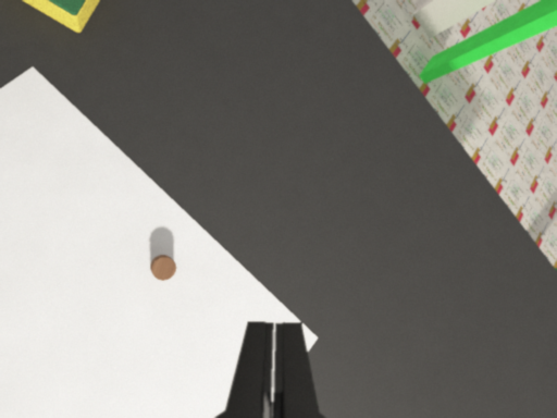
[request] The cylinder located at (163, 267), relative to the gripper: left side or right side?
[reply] left
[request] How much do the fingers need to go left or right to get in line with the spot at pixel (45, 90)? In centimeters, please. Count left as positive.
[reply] 24.5
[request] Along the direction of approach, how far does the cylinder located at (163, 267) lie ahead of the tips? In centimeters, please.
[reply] 24.9
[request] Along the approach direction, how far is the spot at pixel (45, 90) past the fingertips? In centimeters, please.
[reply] 27.5
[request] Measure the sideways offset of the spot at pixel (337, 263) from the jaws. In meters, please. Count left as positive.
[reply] -0.088
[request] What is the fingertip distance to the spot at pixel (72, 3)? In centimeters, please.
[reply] 38.7
